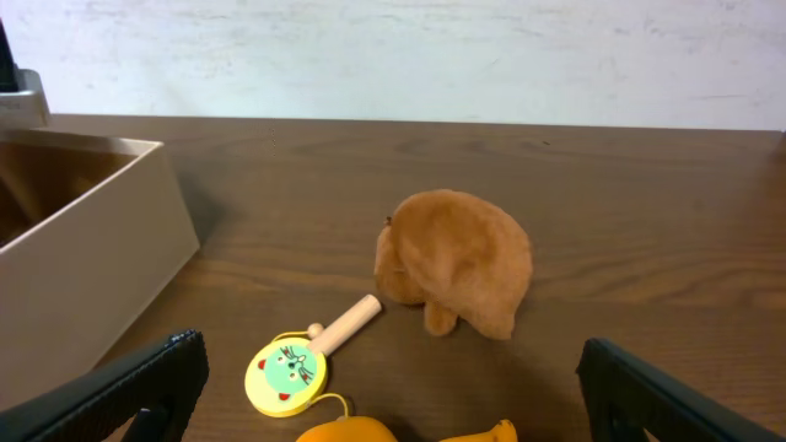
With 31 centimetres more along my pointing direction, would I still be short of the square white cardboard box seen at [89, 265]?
no
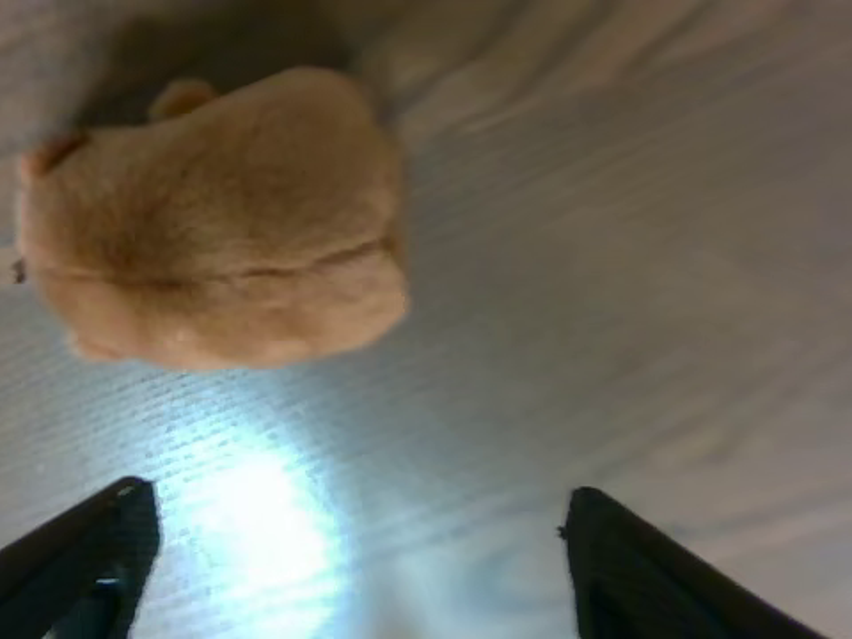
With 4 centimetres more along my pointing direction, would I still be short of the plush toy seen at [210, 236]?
yes
